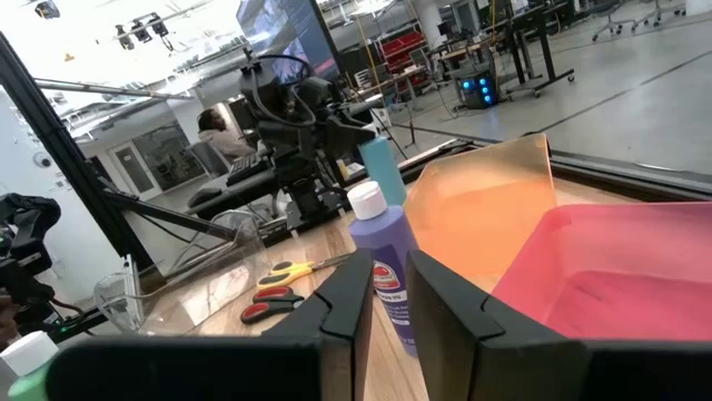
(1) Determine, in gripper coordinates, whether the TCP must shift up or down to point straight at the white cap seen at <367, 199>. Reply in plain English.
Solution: Go down.
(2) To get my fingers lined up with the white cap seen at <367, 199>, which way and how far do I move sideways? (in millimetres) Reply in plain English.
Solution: 2 millimetres left, roughly.
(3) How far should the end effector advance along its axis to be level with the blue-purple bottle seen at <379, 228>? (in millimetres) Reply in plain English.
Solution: Looks like 159 millimetres.
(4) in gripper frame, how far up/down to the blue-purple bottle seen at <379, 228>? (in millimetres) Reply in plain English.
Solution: Go 62 millimetres down.
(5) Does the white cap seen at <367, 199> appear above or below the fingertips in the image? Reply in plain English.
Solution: In the image, the white cap seen at <367, 199> is above the fingertips.
